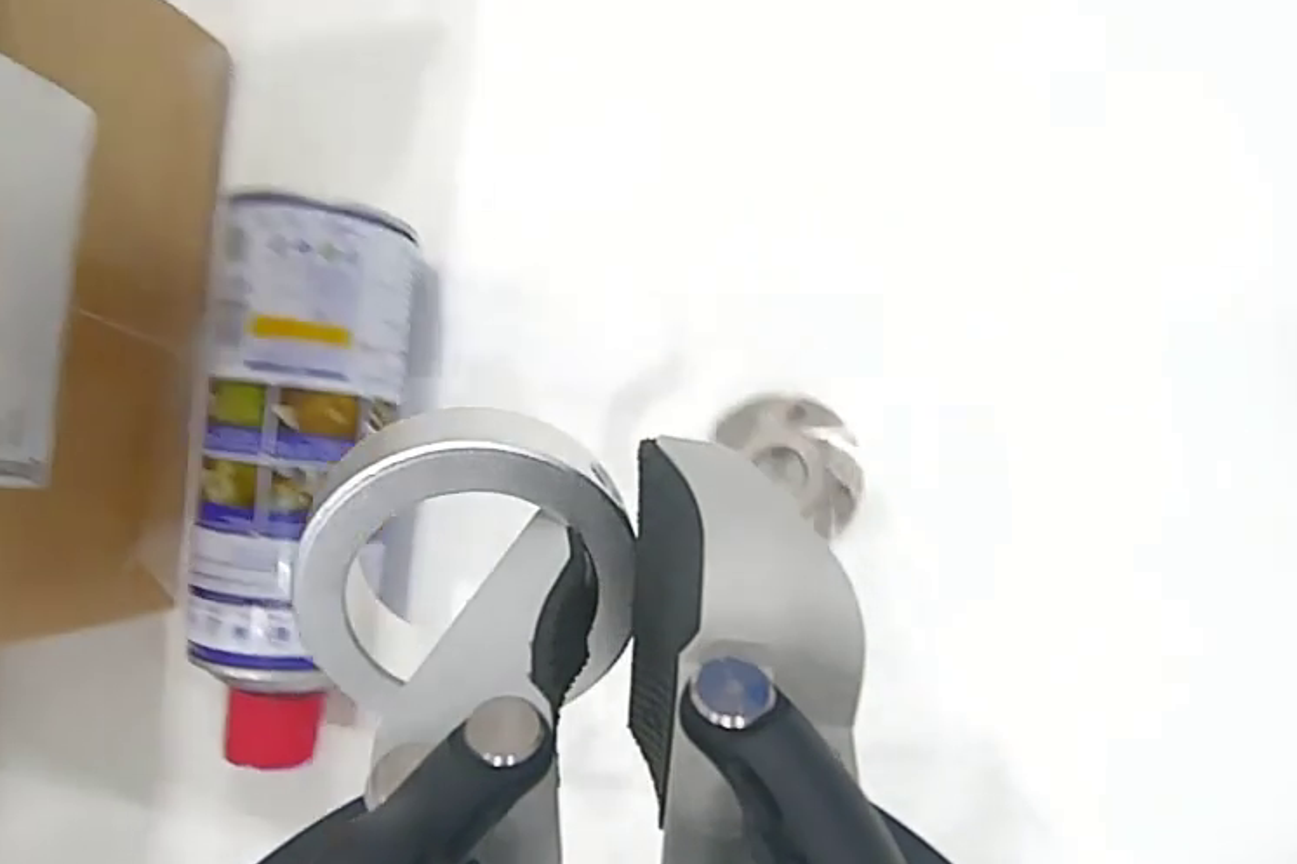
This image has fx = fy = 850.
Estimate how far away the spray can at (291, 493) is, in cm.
28.8
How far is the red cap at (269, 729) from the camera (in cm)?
28.6
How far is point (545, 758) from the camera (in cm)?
8.4
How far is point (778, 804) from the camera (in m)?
0.075
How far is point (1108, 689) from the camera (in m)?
0.274
